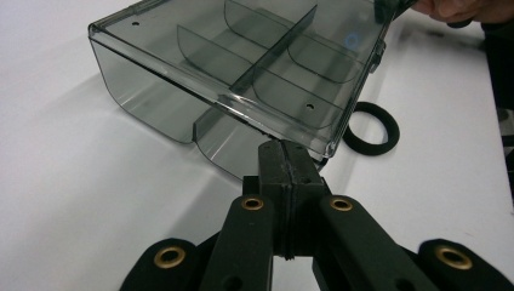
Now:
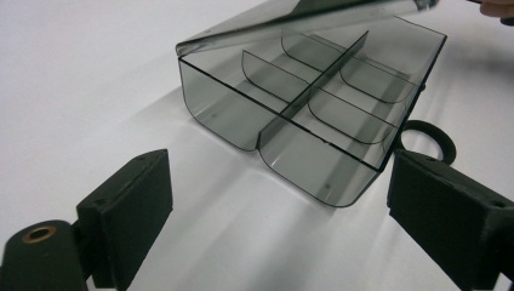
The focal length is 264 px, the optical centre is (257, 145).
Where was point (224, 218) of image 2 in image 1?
[159, 224]
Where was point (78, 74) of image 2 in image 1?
out of view
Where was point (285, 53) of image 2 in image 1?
[229, 29]
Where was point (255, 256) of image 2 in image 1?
hidden
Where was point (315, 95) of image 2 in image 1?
[260, 76]
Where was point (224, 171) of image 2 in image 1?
[159, 168]
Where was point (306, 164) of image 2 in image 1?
[247, 157]
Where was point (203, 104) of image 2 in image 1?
[130, 92]
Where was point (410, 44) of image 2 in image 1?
[358, 20]
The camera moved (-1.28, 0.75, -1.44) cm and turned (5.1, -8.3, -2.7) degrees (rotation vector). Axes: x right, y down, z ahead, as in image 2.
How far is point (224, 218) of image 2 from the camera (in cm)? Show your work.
Same point in image 1: (159, 224)
Lens distortion: small
Without the rotation = (159, 224) rotated by (-5.1, 8.3, 2.7) degrees = (194, 243)
Shift in x = 194 - 224 = -30 px
Pixels from centre = 194 - 257 = -63 px
Depth = (focal length · move right - pixels from centre · move ahead) / shift = (264 · (-1.28) - (-63) · (-1.44)) / (-30) = (-337.92 - 90.72) / (-30) = -428.64 / (-30) = 14.3 cm
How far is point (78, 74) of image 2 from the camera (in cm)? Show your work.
Same point in image 1: out of view, so can't triangulate
Estimated depth ≈ 20.2 cm
